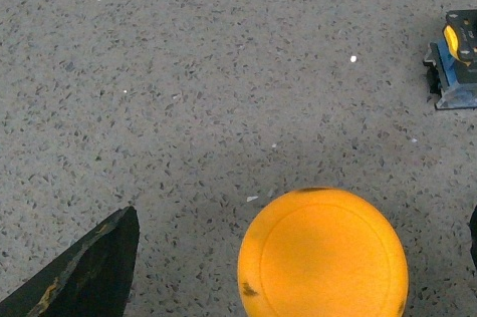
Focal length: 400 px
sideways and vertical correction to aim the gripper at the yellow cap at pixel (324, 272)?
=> 5 mm right and 0 mm down.
